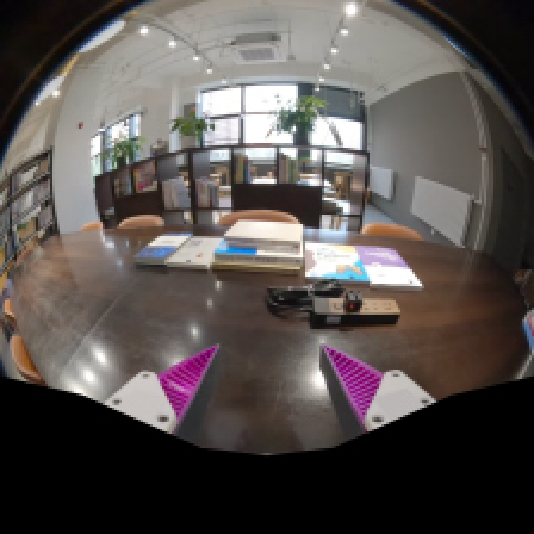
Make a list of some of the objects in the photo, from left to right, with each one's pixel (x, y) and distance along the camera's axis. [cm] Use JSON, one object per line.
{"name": "green potted plant", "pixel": [125, 148], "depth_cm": 169.6}
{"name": "brown chair", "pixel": [141, 220], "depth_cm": 113.5}
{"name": "blue white book", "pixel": [165, 246], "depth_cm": 73.2}
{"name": "green potted plant", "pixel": [191, 125], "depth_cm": 168.7}
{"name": "book", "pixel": [196, 253], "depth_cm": 69.9}
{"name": "book", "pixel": [225, 253], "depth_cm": 62.6}
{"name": "brown chair", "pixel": [261, 215], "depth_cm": 106.1}
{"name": "book", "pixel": [282, 237], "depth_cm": 62.8}
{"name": "green potted plant", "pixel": [301, 113], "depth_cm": 138.7}
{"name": "book", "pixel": [323, 261], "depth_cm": 66.0}
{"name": "power strip", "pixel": [325, 311], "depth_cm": 42.6}
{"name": "brown chair", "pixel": [377, 230], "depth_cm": 97.1}
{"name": "white radiator", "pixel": [380, 179], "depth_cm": 440.9}
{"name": "book", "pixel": [385, 268], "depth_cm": 61.0}

